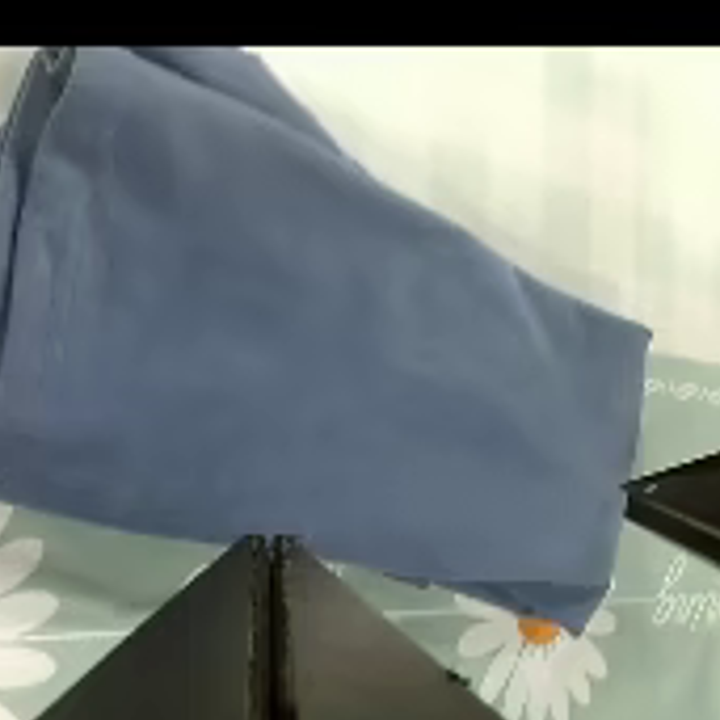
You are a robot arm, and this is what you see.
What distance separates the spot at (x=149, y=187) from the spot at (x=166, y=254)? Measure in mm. 24 mm
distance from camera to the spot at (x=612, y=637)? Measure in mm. 529 mm
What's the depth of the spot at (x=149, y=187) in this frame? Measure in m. 0.351 m
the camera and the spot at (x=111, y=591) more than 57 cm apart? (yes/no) no
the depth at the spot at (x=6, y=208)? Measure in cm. 32.3 cm
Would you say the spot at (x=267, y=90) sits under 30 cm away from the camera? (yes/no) no
